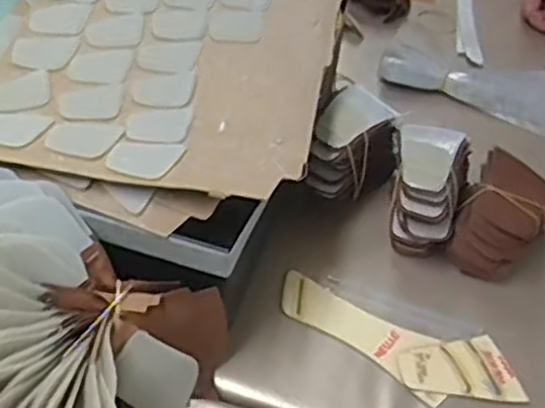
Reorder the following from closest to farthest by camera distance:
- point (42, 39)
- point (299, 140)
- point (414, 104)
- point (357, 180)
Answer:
point (299, 140)
point (42, 39)
point (357, 180)
point (414, 104)

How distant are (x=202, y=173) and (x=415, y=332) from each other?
219 mm

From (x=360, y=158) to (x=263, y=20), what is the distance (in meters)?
0.138

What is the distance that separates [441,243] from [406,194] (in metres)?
0.061

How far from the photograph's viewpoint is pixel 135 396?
0.481 meters

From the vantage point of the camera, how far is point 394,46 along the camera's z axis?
78.8 cm

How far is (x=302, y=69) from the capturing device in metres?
0.571

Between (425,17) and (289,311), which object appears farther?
(425,17)

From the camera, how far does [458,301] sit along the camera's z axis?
1.940 ft

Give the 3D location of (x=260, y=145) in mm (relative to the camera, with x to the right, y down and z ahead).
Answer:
(-8, -40, 503)

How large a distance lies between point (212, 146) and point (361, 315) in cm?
18.5

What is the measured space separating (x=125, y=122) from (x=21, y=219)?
9.8cm

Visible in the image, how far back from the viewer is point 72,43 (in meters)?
0.567

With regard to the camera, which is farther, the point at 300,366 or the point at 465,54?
the point at 465,54

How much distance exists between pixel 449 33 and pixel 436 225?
0.332 m

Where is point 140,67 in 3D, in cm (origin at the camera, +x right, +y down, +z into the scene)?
(-10.0, -10.3, 55.2)

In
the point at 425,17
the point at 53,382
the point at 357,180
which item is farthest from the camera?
the point at 425,17

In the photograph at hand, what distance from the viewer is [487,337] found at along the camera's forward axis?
56.6 centimetres

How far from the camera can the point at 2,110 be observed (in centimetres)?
50.2

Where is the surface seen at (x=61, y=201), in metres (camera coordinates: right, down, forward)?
(-0.136, -0.002, 0.471)

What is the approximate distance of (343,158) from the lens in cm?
60.3

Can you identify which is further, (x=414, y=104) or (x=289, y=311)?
(x=414, y=104)

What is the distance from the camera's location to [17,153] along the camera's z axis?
1.560 ft
